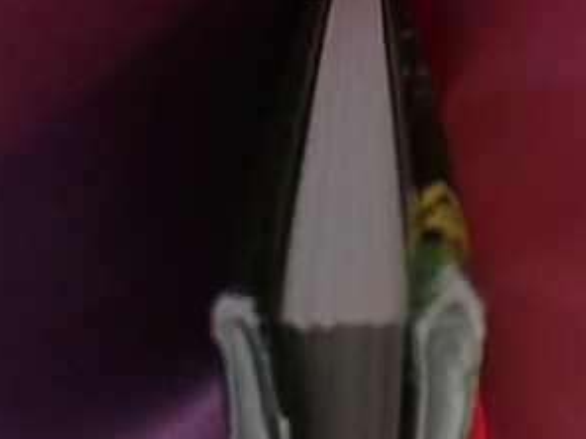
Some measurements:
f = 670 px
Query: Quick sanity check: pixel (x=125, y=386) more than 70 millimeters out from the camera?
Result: Yes.
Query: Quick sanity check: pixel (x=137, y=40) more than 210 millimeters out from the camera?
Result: No.
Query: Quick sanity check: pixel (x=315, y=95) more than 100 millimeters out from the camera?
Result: No.
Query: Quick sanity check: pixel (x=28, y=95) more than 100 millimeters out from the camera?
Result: No.
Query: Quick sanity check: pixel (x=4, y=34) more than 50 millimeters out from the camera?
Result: Yes.
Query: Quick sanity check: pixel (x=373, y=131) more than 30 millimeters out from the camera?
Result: Yes.
